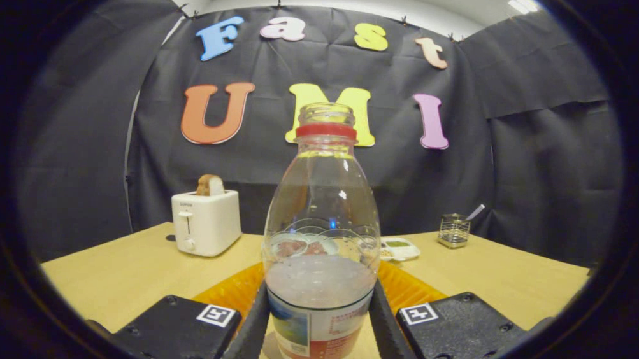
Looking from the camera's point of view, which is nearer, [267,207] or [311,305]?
[311,305]

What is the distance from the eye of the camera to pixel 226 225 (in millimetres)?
488

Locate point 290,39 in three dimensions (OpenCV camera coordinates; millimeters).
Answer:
(-138, -767, 771)

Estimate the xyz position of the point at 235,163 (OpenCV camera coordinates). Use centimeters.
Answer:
(-30.1, -6.7, 70.6)

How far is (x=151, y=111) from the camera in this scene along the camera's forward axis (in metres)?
0.643

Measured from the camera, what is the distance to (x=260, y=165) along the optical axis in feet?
2.352

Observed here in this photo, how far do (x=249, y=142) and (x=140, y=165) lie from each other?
52.1 cm

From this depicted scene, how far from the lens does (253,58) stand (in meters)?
0.745

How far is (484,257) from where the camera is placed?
39.4cm

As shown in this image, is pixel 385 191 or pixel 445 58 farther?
pixel 445 58

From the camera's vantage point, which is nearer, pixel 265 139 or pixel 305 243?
pixel 305 243

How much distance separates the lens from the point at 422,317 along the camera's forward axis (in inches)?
2.28

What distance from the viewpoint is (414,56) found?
2.795ft

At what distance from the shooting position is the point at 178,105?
0.688 m

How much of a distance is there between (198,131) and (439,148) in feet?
3.328

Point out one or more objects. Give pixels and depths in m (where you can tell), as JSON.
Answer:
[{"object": "bottle", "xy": [321, 242], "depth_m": 0.084}, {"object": "table", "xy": [114, 274]}]

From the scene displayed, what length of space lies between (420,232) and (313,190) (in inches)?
33.72

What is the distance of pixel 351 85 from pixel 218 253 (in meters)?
0.843
